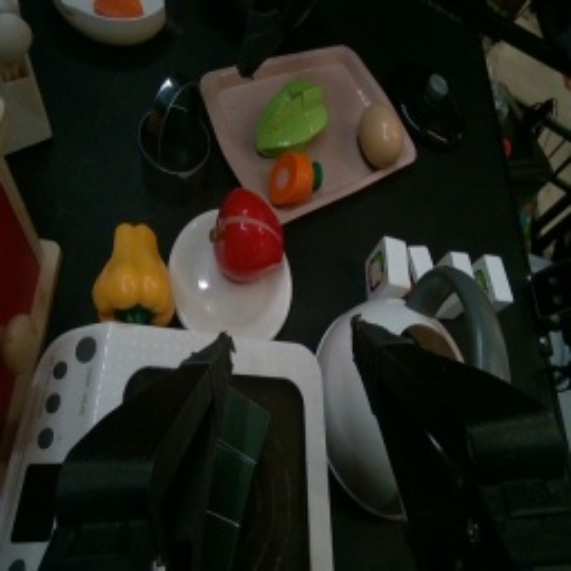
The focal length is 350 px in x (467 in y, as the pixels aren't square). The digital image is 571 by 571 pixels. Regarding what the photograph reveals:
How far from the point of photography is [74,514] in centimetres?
6.8

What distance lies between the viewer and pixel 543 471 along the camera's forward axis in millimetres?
72

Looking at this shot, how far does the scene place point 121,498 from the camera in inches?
2.70
